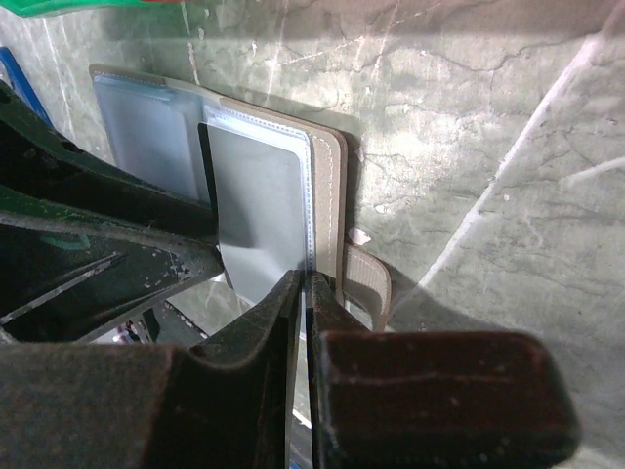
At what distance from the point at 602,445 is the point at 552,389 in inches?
3.87

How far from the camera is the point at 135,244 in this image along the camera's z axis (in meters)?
0.158

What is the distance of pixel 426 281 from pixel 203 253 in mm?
96

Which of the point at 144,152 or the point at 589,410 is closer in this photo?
the point at 589,410

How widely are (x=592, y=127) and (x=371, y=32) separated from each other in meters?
0.055

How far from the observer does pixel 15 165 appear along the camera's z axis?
0.501 feet

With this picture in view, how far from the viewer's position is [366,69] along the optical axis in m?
0.103

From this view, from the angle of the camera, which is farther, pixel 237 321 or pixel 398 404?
pixel 237 321

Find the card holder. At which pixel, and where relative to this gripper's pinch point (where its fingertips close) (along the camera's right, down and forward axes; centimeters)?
(327, 187), offset (0.6, -3.1, -2.6)

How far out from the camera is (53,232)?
14.6 cm

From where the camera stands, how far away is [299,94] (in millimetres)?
123

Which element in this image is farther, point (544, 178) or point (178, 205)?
point (178, 205)

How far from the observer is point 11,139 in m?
0.155

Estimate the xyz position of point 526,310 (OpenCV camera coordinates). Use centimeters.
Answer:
(5.4, 2.0, 9.9)

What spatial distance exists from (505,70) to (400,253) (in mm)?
59

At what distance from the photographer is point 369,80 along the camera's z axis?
0.103m

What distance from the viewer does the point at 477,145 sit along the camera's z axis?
0.091 meters

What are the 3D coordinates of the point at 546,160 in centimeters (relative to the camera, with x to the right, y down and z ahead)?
(4.9, -1.5, 8.2)
